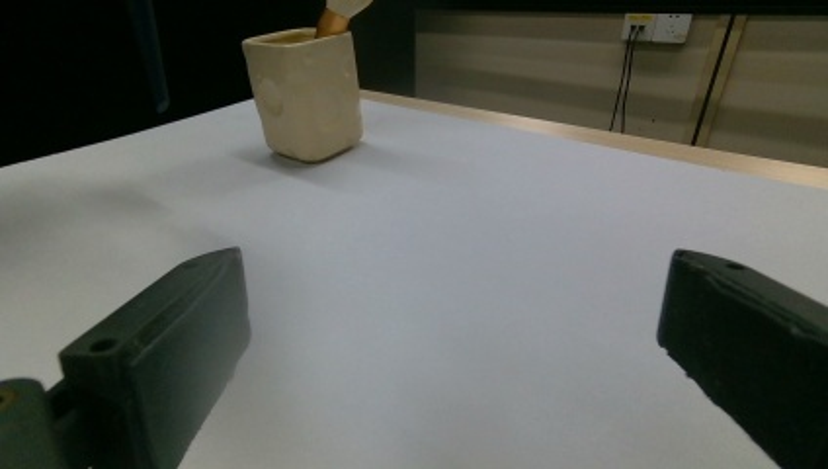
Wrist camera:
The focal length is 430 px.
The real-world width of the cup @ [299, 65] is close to 3.8 in.
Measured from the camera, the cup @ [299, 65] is 14.1 in away.
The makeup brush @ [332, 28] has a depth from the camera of 14.9 in.
